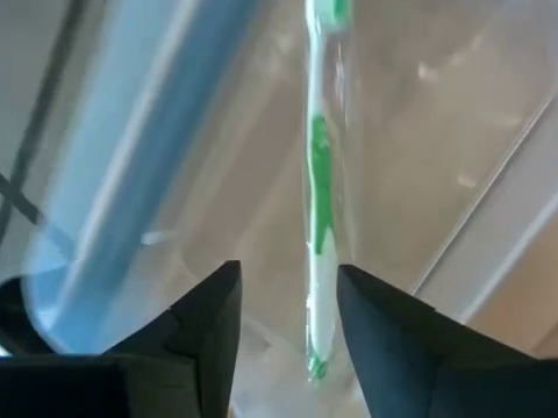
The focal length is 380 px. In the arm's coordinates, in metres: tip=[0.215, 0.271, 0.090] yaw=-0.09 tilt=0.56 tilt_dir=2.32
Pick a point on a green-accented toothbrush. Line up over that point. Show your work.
Green-accented toothbrush: at (320, 199)
Where the gripper would land: (347, 254)
Offset right in the image: about -0.011 m
Offset up in the image: about 0.027 m
Image right, in the arm's axes = (cos(yaw), sin(yaw)) = (cos(-0.09), sin(-0.09)) = (0.996, -0.090)
Image up, in the arm's axes = (-sin(yaw), cos(yaw)) = (0.090, 0.996)
Move = offset right * image right + offset up * image up = -0.011 * (0.996, -0.090) + 0.027 * (0.090, 0.996) = (-0.009, 0.028) m
New position = tip + move = (0.215, 0.271) + (-0.009, 0.028) = (0.206, 0.299) m
Distance to move = sqrt((-0.009)^2 + 0.028^2) = 0.029 m
Lined up to begin with (within 0.02 m)? 0.029 >= 0.02, so no
